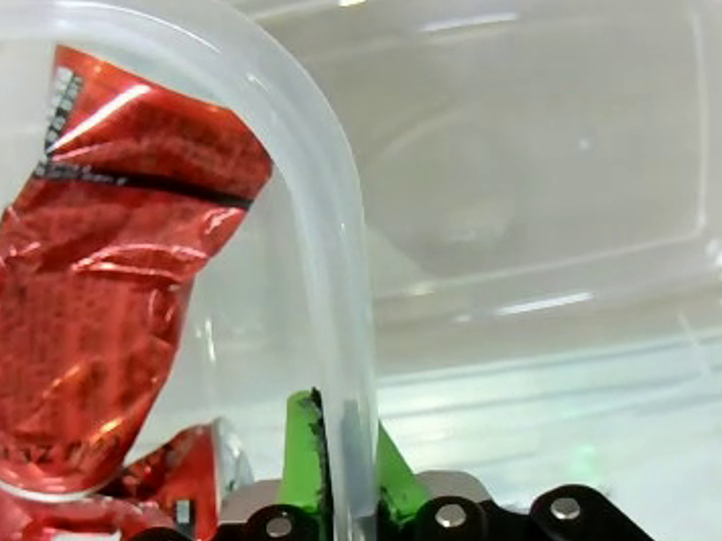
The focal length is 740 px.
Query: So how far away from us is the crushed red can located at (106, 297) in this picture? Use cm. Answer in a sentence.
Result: The crushed red can located at (106, 297) lies at roughly 15.7 centimeters from the camera.
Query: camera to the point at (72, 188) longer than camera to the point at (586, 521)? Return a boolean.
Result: true
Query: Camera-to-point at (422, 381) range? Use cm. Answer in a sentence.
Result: The point at (422, 381) is at a depth of 36.8 centimeters.
